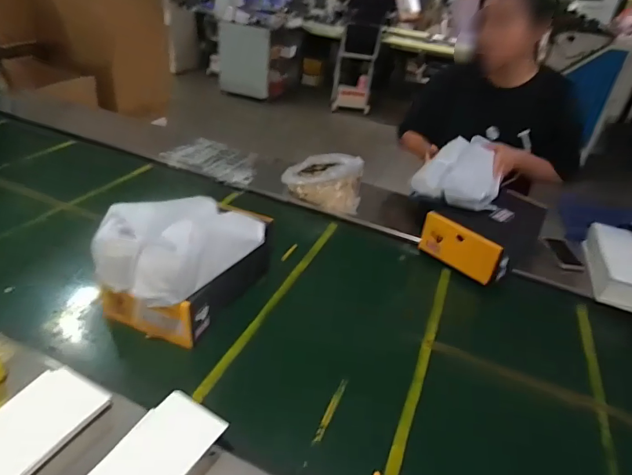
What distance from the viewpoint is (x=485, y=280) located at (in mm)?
1075

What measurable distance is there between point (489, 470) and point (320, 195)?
0.91 m

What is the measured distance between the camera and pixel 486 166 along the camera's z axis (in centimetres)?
114.4

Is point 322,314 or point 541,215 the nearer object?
point 322,314

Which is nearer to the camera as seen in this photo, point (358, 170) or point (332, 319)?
point (332, 319)

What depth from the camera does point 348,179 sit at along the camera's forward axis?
1.35 meters

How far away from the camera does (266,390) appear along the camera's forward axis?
852 millimetres

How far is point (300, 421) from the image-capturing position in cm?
82.3

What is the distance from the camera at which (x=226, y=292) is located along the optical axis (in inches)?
36.59

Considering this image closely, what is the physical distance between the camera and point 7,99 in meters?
2.07

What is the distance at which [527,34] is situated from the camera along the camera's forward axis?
1.09 m

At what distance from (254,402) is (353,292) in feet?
0.96

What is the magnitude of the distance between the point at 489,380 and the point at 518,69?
36.39 inches

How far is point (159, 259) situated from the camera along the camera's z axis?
2.402 feet

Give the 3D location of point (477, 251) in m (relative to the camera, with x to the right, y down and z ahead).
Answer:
(0.416, 0.035, 1.062)

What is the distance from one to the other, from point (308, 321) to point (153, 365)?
12.74 inches

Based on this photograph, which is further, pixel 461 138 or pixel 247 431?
pixel 461 138

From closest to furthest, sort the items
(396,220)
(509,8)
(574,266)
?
1. (509,8)
2. (574,266)
3. (396,220)

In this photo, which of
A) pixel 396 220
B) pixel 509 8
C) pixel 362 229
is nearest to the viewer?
pixel 509 8

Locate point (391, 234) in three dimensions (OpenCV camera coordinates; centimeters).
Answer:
(25.2, -1.2, 137.9)

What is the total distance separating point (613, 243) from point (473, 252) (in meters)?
0.47

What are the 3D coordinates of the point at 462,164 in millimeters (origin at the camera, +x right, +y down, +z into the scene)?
(417, -207, 1167)

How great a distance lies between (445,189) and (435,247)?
0.17 m
